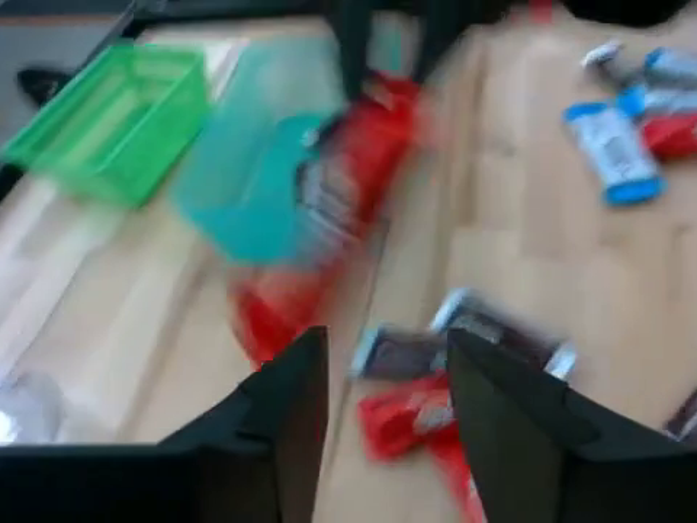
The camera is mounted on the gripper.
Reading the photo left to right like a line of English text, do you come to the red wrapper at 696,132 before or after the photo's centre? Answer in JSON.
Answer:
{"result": "after"}
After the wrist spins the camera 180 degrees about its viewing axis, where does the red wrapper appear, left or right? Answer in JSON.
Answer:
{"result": "left"}
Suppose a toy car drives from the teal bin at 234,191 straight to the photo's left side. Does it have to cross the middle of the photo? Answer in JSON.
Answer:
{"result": "no"}
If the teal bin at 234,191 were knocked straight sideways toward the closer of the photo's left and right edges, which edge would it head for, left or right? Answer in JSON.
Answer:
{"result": "left"}
